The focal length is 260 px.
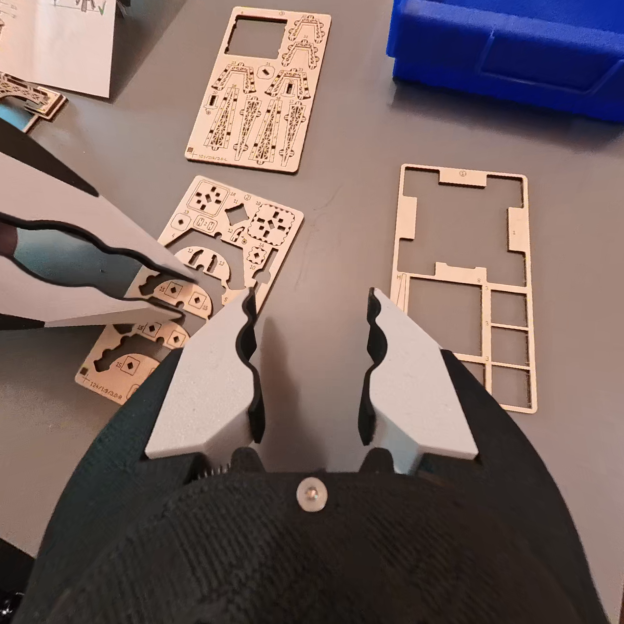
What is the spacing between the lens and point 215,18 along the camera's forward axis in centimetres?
24.0

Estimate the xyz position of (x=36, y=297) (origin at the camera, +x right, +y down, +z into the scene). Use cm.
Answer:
(-12.8, -0.7, 12.2)

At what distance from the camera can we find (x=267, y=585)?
1.55 inches

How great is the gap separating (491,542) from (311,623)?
0.032m

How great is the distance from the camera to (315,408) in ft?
0.530

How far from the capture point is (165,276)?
7.20 inches

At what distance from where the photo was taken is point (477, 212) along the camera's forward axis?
18.8 cm

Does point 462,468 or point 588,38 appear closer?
point 462,468

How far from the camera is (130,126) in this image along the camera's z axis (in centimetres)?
21.5

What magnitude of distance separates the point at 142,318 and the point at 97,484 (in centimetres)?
12.3

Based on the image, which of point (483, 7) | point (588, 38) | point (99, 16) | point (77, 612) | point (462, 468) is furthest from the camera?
point (483, 7)

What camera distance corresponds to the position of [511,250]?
178 millimetres

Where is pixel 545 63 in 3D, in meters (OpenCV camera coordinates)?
(0.149, -0.158, 0.167)

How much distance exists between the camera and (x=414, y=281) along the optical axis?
178mm

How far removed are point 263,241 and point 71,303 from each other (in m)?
0.112

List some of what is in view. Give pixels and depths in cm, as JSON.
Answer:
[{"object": "blue bin", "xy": [506, 50], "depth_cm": 16.6}, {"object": "paper sheet", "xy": [60, 44], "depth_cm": 21.7}, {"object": "emptied frame sheet", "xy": [462, 273], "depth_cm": 17.6}]

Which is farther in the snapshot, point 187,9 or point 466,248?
point 187,9

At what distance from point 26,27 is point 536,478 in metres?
0.427
